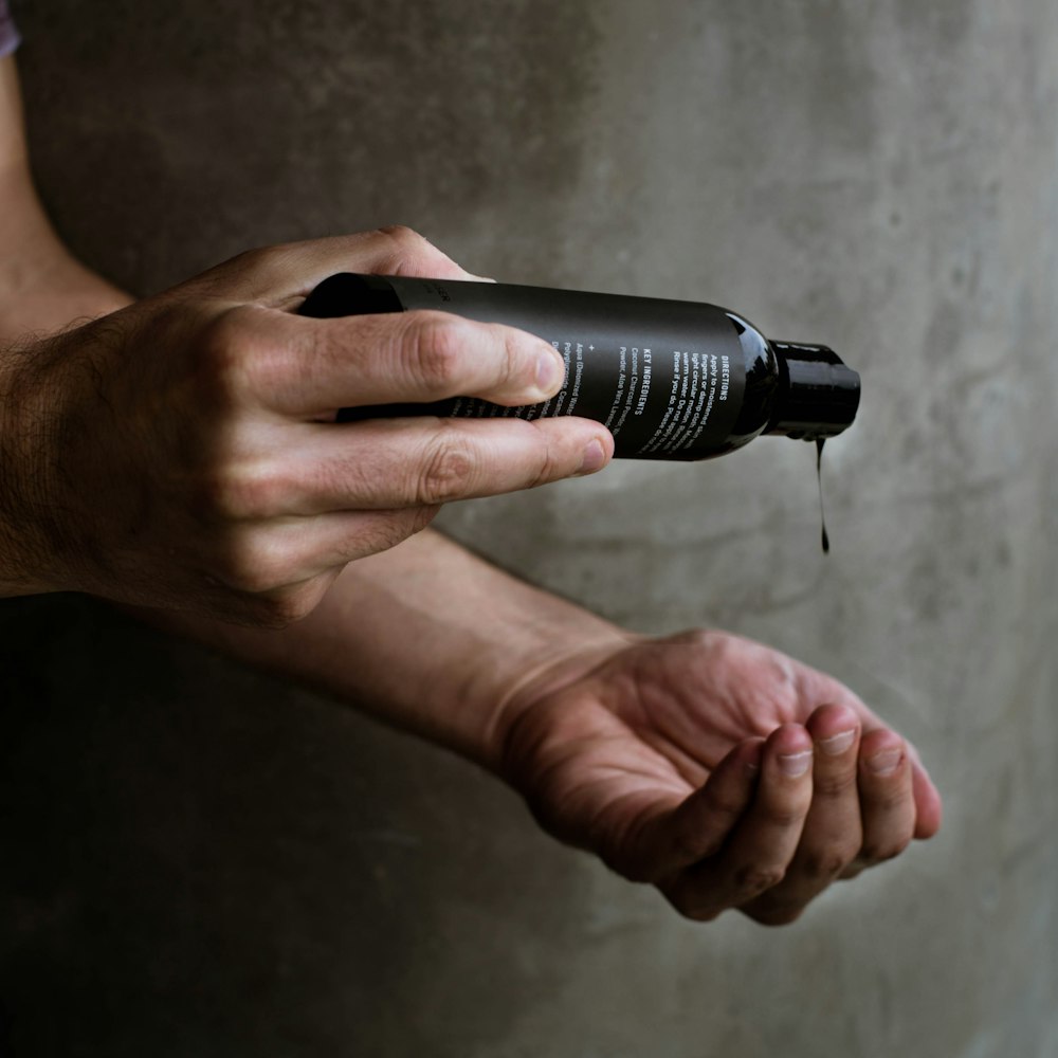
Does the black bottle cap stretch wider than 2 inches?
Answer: No.
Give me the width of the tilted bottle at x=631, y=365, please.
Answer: 1.7 inches.
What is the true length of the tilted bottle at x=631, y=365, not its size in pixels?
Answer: 6.0 inches.
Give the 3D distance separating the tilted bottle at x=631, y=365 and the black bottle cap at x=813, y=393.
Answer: 3.3 inches.
